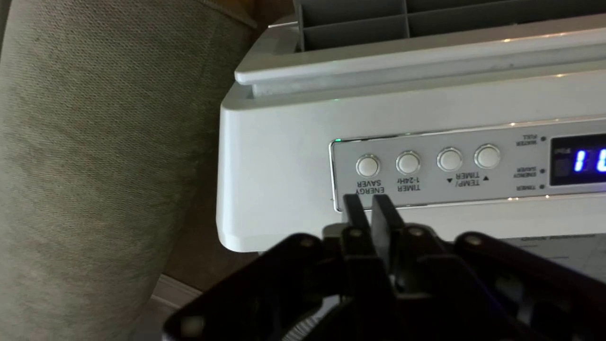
1. I'd like to know which is nearer the camera: the surface at (474, 96) or the surface at (212, 91).
The surface at (474, 96) is closest.
2. What's the range from the camera to the surface at (475, 163)?
The depth is 222 millimeters.
3. Does the camera see the surface at (421, 237) from a shorter distance than the surface at (428, 101)? (Y/N)
Y
4. how far the surface at (215, 81) from the ENERGY SAVER button located at (368, 166)
approx 234 millimeters
5. depth from camera for the ENERGY SAVER button located at (368, 166)
Estimated at 231 millimeters.
6. Quick one: depth of the surface at (215, 81)?
The surface at (215, 81) sits about 389 millimeters away.
7. Tell me the distance from the viewpoint to the surface at (463, 74).
Close to 221 millimeters.
